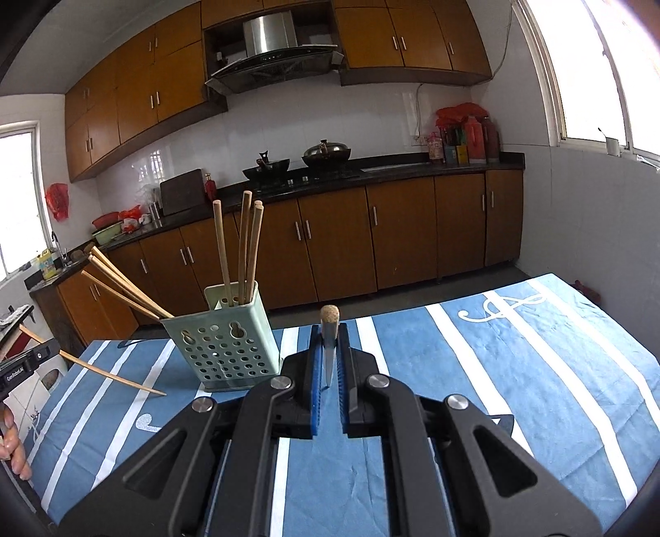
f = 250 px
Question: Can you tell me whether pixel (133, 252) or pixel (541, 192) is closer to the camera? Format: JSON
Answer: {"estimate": "pixel (541, 192)"}

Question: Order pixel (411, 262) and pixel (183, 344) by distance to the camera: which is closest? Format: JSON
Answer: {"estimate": "pixel (183, 344)"}

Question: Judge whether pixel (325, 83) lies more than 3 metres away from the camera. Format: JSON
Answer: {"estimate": false}

